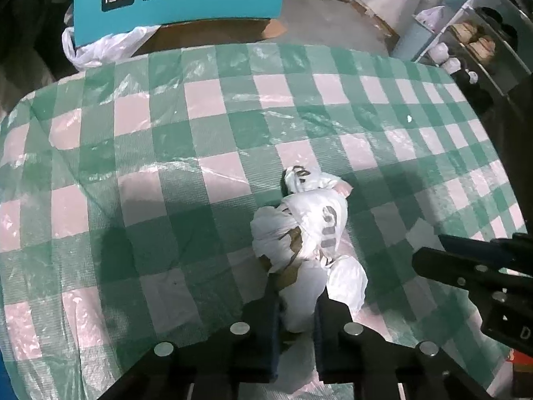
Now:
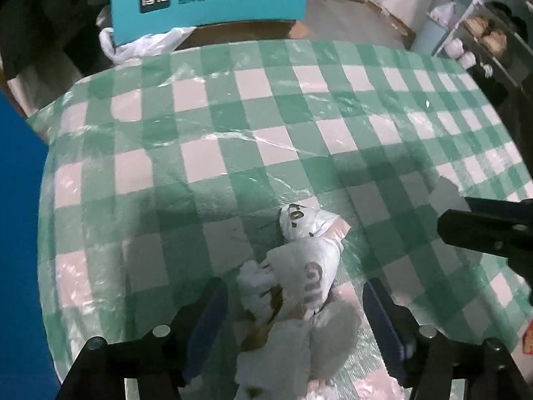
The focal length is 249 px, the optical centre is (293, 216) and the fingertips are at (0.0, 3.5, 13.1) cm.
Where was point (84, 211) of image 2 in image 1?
[24, 257]
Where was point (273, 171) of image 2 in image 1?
[220, 211]
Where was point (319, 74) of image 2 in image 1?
[284, 84]
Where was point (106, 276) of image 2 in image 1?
[51, 331]
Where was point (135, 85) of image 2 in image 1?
[76, 103]
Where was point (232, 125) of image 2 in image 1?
[176, 152]
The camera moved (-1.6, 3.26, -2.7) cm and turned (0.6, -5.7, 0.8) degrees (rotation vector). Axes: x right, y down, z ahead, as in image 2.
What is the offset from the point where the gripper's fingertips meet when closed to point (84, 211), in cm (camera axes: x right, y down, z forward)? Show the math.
Match in image 1: (24, 257)
Lens distortion: too large to triangulate
Depth: about 12.6 cm
Right of the camera: about -14.3 cm
Down from the camera: about -0.4 cm
From the fingertips = (right, down, depth) - fingertips = (-14.3, -0.4, 12.6) - (0.0, 3.5, 13.1) = (-14.3, -3.9, -0.5) cm
Between the fingers? no
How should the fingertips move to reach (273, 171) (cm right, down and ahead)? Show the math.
Match in image 1: (220, 211)
Lens distortion: small
Without the rotation = (220, 211) rotated by (-0.6, 5.7, -0.8) degrees = (246, 215)
Shift in y = 215 - 171 = 44 px
Pixels from centre = 215 - 216 = -1 px
Depth = (focal length * move down - pixels from centre * move ahead) / shift = (249 * 3.26 - (-1) * (-2.7)) / 44 = (811.74 - 2.7) / 44 = 809.04 / 44 = 18.4 cm
Right of the camera = (x - centre x) * depth / focal length = (273 - 293) * 18.4 / 249 = -1.5 cm
Down from the camera = (y - centre y) * depth / focal length = (171 - 216) * 18.4 / 249 = -3.3 cm
From the fingertips = (right, down, depth) - fingertips = (-1.5, -3.3, 18.4) - (0.0, 3.5, 13.1) = (-1.5, -6.8, 5.3) cm
Between the fingers? no
